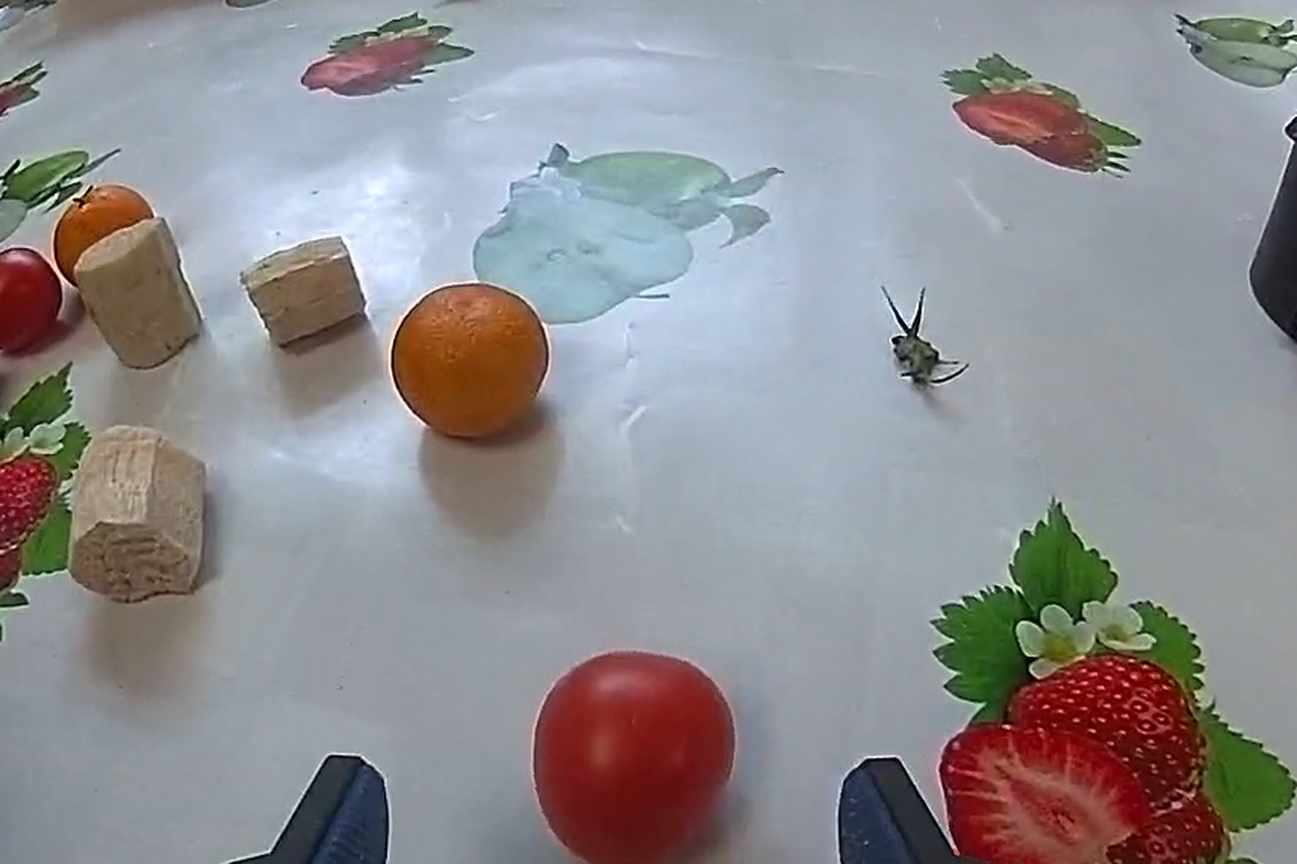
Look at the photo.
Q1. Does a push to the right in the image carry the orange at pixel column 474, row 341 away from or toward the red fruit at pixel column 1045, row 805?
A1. toward

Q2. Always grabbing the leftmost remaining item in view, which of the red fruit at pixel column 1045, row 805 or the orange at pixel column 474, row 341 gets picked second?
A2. the red fruit

